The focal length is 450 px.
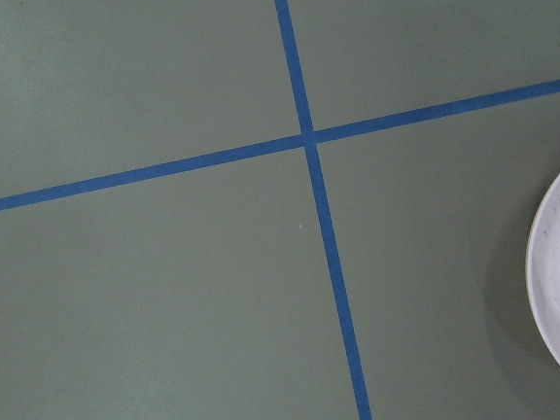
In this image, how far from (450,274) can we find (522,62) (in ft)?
0.57

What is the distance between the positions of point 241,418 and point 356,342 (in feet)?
0.37

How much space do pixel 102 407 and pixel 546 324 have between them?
1.171 feet

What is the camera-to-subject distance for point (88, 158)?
1.213 ft

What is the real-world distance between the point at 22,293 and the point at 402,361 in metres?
0.32

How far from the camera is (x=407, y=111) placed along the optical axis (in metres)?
0.36

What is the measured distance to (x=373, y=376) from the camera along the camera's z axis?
36.1 cm

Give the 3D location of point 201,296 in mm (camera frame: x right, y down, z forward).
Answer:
(-64, 70, 367)

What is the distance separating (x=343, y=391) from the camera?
362 millimetres

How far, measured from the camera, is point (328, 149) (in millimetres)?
362

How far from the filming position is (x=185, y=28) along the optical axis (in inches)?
14.40

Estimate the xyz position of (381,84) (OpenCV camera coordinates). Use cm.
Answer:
(8.0, -9.9, 36.0)

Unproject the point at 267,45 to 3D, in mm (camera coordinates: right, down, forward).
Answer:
(-10, -131, 363)

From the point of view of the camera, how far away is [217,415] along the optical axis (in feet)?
1.20

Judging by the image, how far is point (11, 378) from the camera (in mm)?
374

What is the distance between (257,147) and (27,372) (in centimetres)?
26.9

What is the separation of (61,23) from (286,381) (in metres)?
0.34

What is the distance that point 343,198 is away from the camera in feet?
1.19
